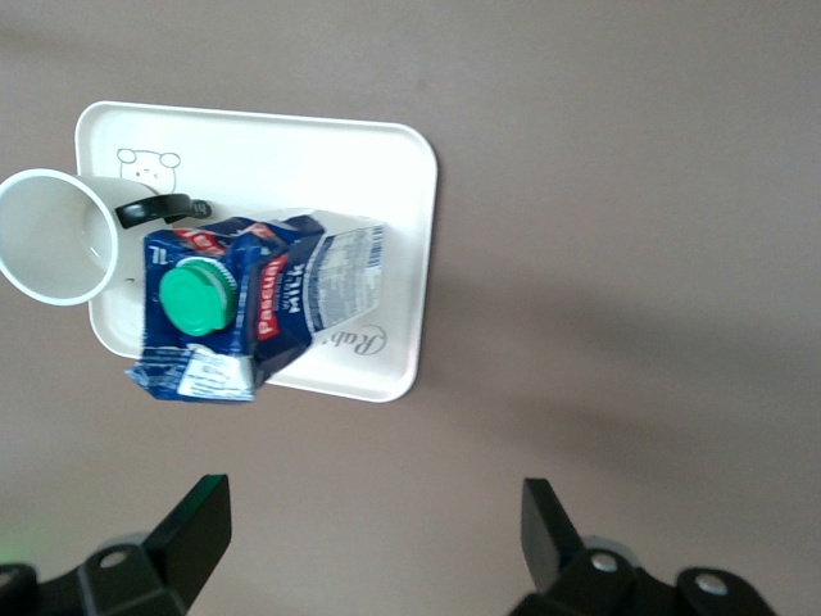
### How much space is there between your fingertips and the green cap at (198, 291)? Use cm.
about 11.3 cm

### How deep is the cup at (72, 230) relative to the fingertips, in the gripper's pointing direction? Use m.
about 0.263 m

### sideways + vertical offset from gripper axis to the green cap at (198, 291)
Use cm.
left by 7.9 cm / up by 6.2 cm

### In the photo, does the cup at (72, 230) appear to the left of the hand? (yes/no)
yes

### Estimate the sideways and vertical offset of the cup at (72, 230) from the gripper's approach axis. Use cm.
left by 27.2 cm / up by 9.7 cm

